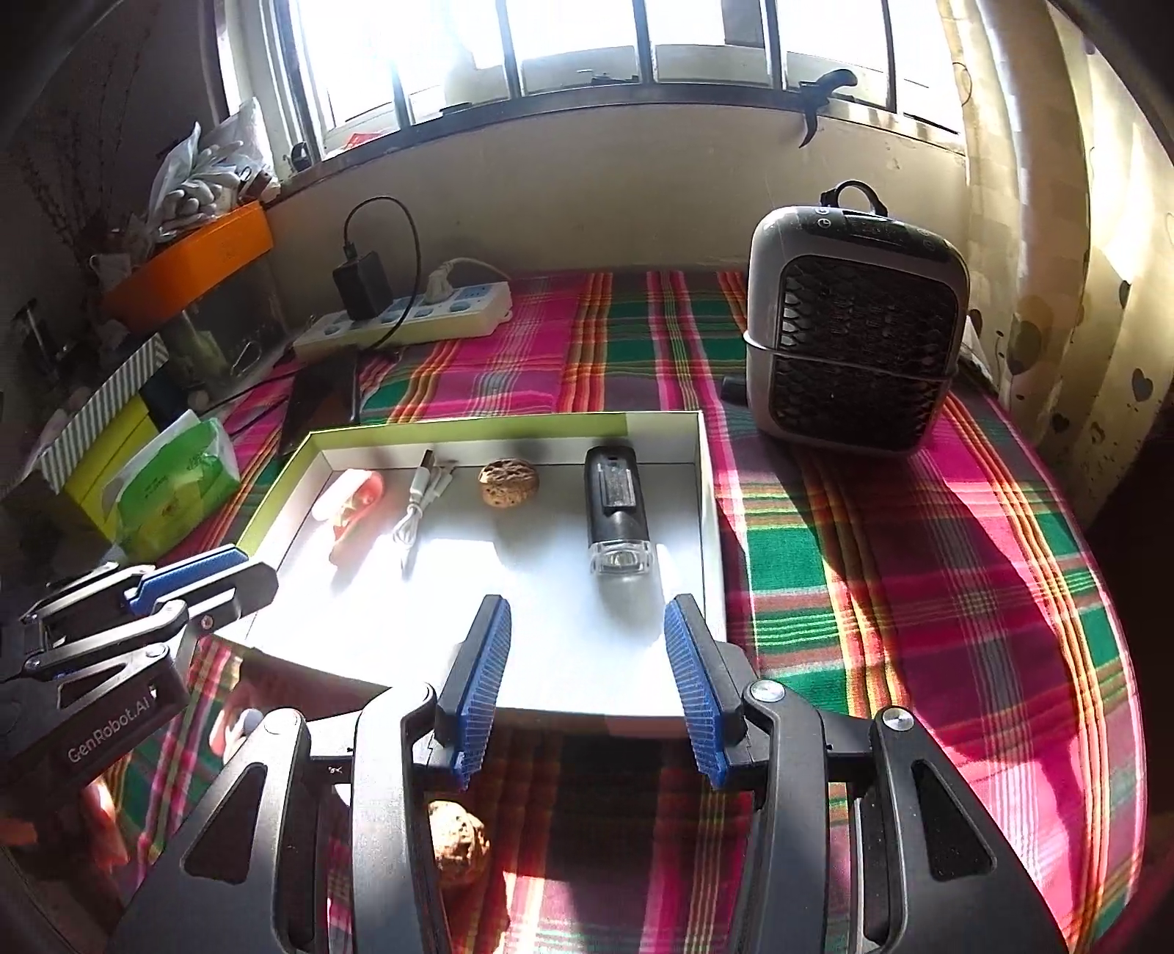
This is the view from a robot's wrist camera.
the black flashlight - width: 25 mm
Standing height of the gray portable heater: 133 mm
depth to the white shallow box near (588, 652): 177 mm
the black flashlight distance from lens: 187 mm
